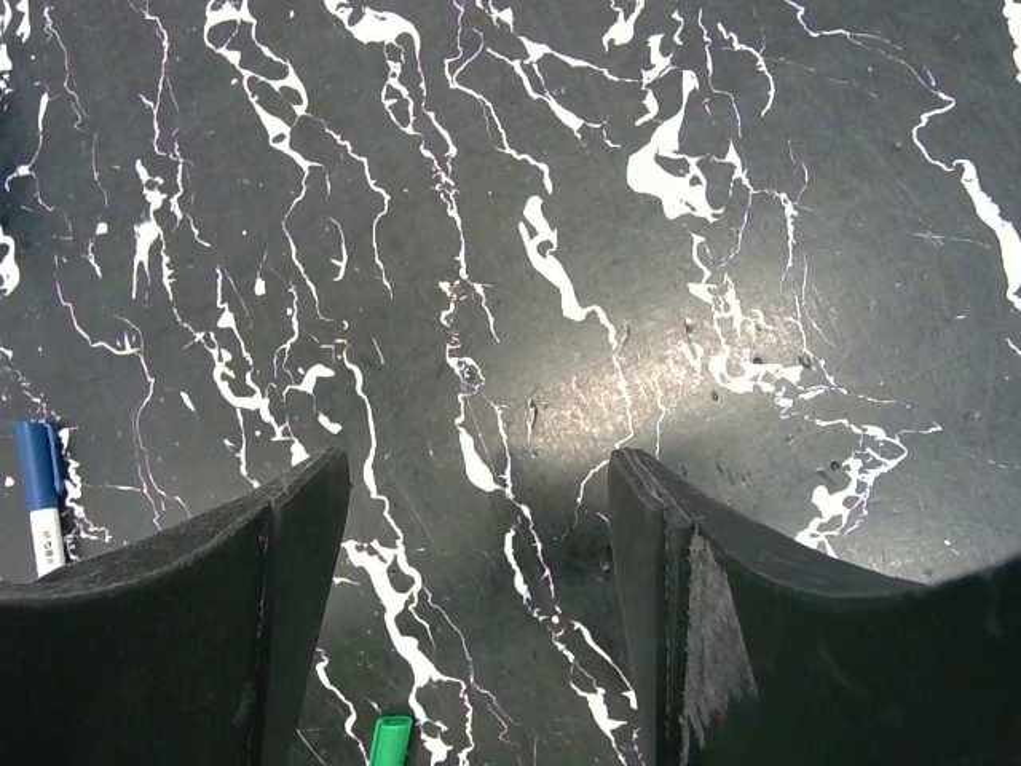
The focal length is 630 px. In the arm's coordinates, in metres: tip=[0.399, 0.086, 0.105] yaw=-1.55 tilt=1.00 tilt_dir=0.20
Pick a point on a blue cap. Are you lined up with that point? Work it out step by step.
Blue cap: pixel (37, 439)
Where the gripper would land if lowered vertically: (547, 456)
Error right in the image ≈ -0.230 m
Error up in the image ≈ 0.008 m
Image right, in the arm's axes = (cos(yaw), sin(yaw)) = (cos(-1.55), sin(-1.55)) = (0.021, -1.000)
Image up, in the arm's axes = (-sin(yaw), cos(yaw)) = (1.000, 0.021)
Move = error right × image right + error up × image up = -0.230 × (0.021, -1.000) + 0.008 × (1.000, 0.021) = (0.003, 0.230) m
Goal = tip + move = (0.399, 0.086) + (0.003, 0.230) = (0.402, 0.316) m
Distance to move = √(0.003² + 0.230²) = 0.230 m
Lined up (within 0.02 m)? 0.230 ≥ 0.02, so no
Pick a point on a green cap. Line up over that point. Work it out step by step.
Green cap: pixel (391, 738)
Where the gripper would land if lowered vertically: (547, 456)
Error right in the image ≈ -0.058 m
Error up in the image ≈ -0.104 m
Image right, in the arm's axes = (cos(yaw), sin(yaw)) = (cos(-1.55), sin(-1.55)) = (0.021, -1.000)
Image up, in the arm's axes = (-sin(yaw), cos(yaw)) = (1.000, 0.021)
Move = error right × image right + error up × image up = -0.058 × (0.021, -1.000) + (-0.104) × (1.000, 0.021) = (-0.105, 0.056) m
Goal = tip + move = (0.399, 0.086) + (-0.105, 0.056) = (0.294, 0.142) m
Distance to move = √((-0.105)² + 0.056²) = 0.119 m
Lined up already (within 0.02 m)? 0.119 ≥ 0.02, so no
